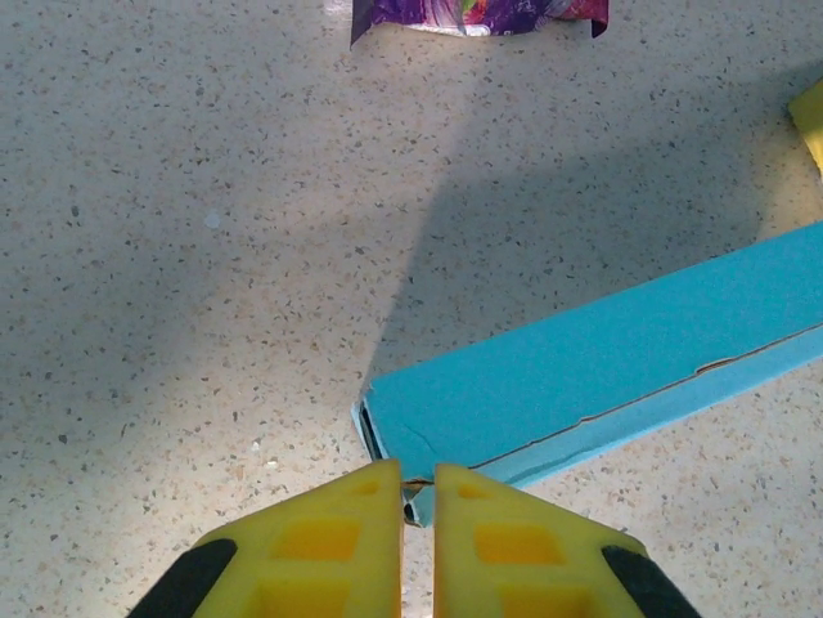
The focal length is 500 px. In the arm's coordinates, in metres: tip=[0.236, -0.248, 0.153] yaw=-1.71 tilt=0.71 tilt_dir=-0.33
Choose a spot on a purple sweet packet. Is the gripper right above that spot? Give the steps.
Purple sweet packet: pixel (461, 18)
Spot straight below the gripper: (370, 451)
Error right in the image ~ 0.043 m
Error up in the image ~ 0.226 m
Image right, in the arm's axes = (cos(yaw), sin(yaw)) = (cos(-1.71), sin(-1.71)) = (-0.139, -0.990)
Image up, in the arm's axes = (-sin(yaw), cos(yaw)) = (0.990, -0.139)
Move = error right * image right + error up * image up = 0.043 * (-0.139, -0.990) + 0.226 * (0.990, -0.139) = (0.218, -0.074) m
Goal = tip + move = (0.236, -0.248) + (0.218, -0.074) = (0.454, -0.322) m
Length of the move = sqrt(0.218**2 + (-0.074)**2) = 0.230 m
Lined up (within 0.02 m)? 0.230 >= 0.02, so no
